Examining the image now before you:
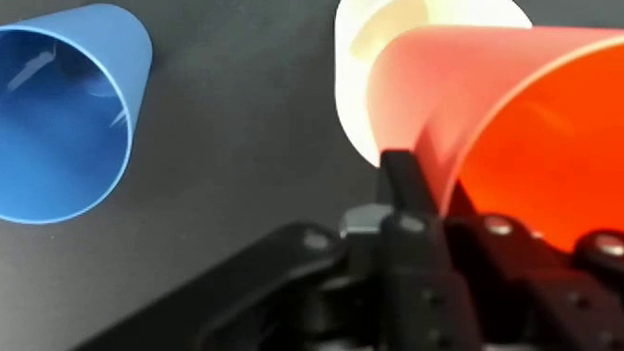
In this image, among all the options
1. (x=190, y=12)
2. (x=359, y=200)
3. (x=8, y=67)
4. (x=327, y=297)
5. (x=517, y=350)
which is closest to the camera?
(x=517, y=350)

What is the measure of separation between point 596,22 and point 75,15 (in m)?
0.319

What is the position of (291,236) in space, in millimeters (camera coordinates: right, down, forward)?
(-4, 11, 122)

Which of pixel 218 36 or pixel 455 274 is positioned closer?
pixel 455 274

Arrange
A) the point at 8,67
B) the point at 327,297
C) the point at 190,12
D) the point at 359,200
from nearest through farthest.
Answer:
the point at 327,297
the point at 8,67
the point at 190,12
the point at 359,200

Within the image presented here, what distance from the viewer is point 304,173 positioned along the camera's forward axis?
1.545ft

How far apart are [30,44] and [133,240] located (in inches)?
6.40

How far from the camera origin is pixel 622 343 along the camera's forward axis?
92mm

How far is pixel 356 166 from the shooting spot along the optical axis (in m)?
0.472

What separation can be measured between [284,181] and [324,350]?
1.141ft

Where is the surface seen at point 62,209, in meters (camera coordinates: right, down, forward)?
(-0.114, 0.015, 0.313)

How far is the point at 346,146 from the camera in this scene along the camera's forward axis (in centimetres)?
46.6

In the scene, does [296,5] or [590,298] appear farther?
[296,5]

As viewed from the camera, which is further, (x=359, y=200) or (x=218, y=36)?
(x=359, y=200)

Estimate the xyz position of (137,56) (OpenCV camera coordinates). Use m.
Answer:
(-0.095, -0.065, 0.368)

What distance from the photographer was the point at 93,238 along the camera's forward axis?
0.482 meters

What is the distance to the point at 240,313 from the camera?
0.102 metres

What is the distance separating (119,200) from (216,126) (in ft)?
0.283

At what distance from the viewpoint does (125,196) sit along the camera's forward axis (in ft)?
1.543

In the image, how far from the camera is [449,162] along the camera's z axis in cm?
14.5

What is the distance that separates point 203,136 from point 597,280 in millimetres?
369

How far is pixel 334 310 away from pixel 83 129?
0.310 metres

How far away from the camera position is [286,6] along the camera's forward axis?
425 millimetres
